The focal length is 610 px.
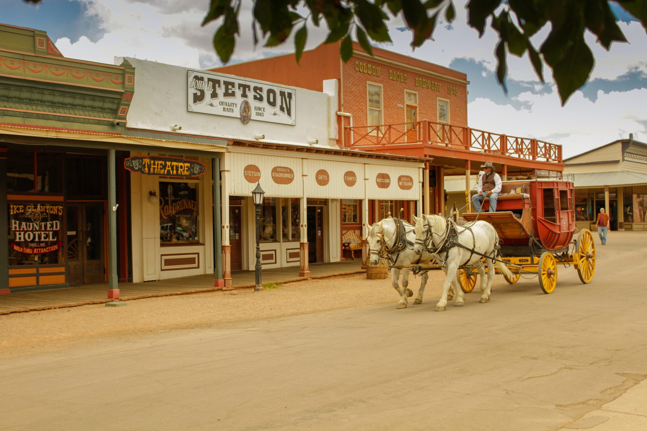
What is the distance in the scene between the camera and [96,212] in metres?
17.5

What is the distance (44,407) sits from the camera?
235 inches

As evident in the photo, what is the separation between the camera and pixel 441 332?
9.27m

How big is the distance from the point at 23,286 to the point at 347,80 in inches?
549

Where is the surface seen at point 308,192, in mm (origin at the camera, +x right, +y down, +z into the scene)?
(-462, -706, 18531)

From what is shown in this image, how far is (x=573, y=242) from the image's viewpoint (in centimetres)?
1574

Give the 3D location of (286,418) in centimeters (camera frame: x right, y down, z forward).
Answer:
(-33, 181, 548)

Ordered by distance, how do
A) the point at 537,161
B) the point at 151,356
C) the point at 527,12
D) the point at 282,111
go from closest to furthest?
the point at 527,12 < the point at 151,356 < the point at 282,111 < the point at 537,161

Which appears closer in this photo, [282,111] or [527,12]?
[527,12]

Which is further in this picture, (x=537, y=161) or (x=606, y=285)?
(x=537, y=161)

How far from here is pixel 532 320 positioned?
404 inches

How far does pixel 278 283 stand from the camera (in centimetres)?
1744

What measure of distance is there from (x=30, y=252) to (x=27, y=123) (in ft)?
11.0

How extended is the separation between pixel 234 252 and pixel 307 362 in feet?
44.6

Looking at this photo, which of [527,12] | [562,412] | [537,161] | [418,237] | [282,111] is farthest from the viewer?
[537,161]

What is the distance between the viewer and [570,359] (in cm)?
758

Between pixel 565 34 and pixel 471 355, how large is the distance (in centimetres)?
602

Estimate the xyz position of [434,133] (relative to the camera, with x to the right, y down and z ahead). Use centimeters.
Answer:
(468, -344, 2586)

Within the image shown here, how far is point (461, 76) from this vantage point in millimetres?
29641

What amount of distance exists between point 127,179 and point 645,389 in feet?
48.1

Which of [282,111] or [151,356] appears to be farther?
[282,111]

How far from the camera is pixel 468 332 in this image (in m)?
9.29

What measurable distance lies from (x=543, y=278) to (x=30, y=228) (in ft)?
41.0
